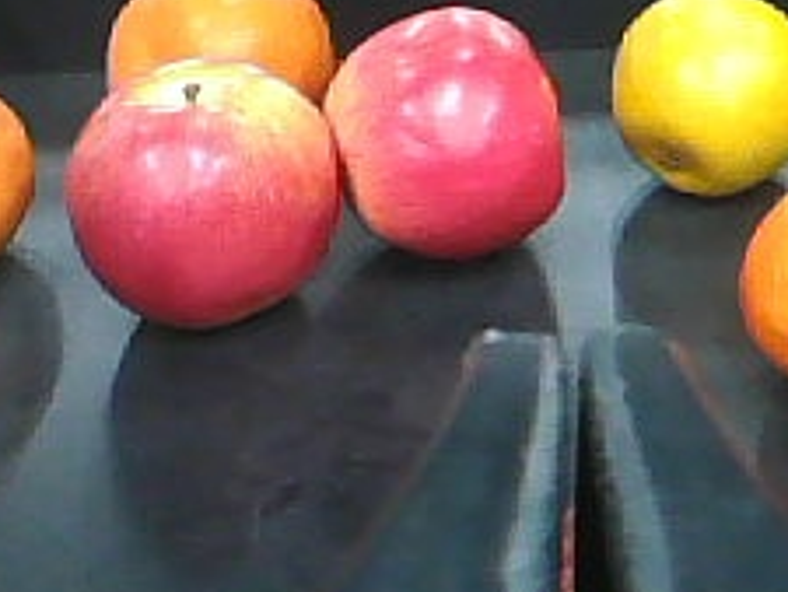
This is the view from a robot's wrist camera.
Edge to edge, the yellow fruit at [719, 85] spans 8.2 cm.
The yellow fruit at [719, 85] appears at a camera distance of 66.7 cm.
